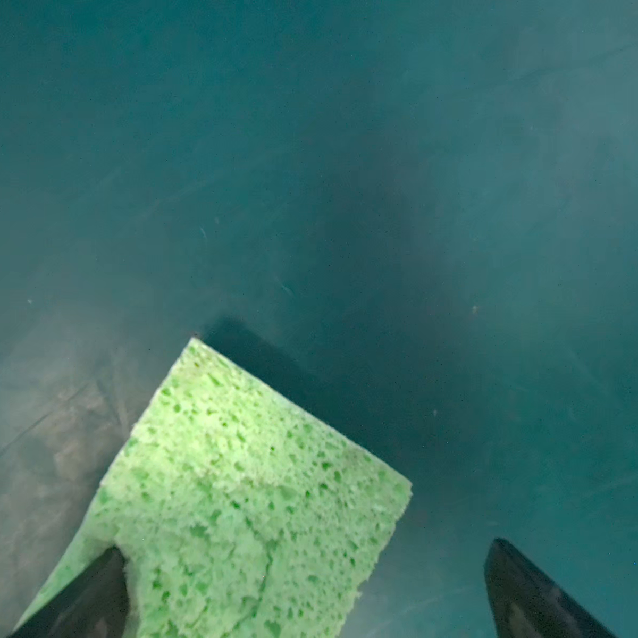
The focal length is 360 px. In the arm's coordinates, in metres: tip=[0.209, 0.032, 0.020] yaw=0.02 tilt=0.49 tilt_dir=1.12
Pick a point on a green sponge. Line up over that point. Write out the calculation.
Green sponge: at (247, 510)
Spot straight below the gripper: (305, 563)
Gap right in the picture ≈ -0.016 m
Gap up in the picture ≈ 0.016 m
Picture right, in the arm's axes = (cos(yaw), sin(yaw)) = (cos(0.02), sin(0.02)) = (1.000, 0.020)
Picture up, in the arm's axes = (-sin(yaw), cos(yaw)) = (-0.020, 1.000)
Move = gap right · picture right + gap up · picture up = -0.016 · (1.000, 0.020) + 0.016 · (-0.020, 1.000) = (-0.016, 0.016) m
Target = tip + move = (0.209, 0.032) + (-0.016, 0.016) = (0.193, 0.048) m
Distance to move = √((-0.016)² + 0.016²) = 0.023 m
Lined up before the move (within 0.02 m)? 0.023 ≥ 0.02, so no
